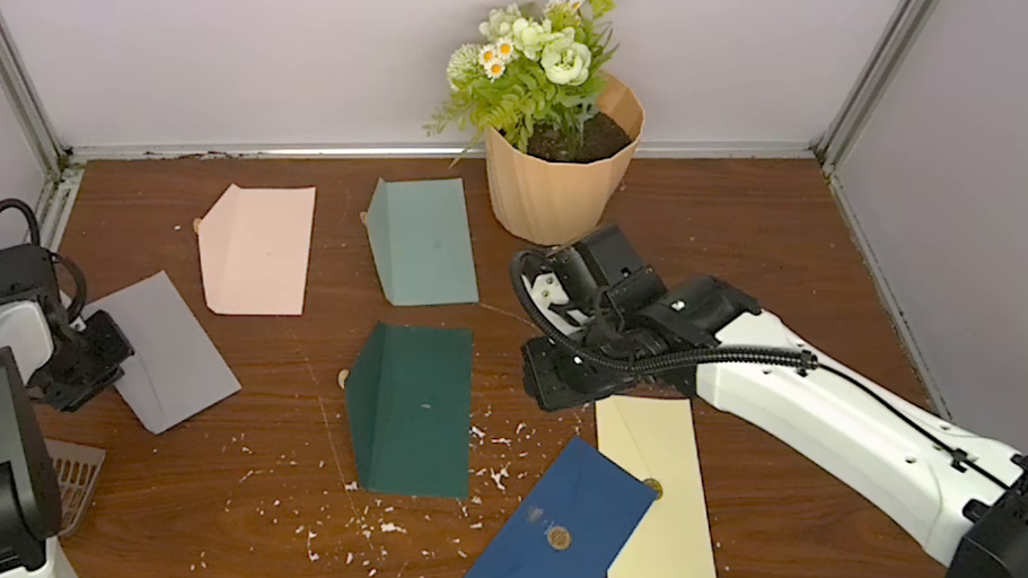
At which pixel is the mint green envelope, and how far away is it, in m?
(421, 230), 1.136 m
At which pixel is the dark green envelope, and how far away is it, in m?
(410, 384), 0.999 m
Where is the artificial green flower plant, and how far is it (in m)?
(529, 77), 0.900 m
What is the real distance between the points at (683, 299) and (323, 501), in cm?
48.6
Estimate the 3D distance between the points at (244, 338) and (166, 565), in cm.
28.1
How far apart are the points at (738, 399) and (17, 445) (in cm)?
46.9
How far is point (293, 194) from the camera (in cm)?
119.5
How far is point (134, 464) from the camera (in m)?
0.94
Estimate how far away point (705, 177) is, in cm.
122.4
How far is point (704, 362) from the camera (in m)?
0.56
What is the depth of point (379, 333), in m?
1.04
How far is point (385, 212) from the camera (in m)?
1.16
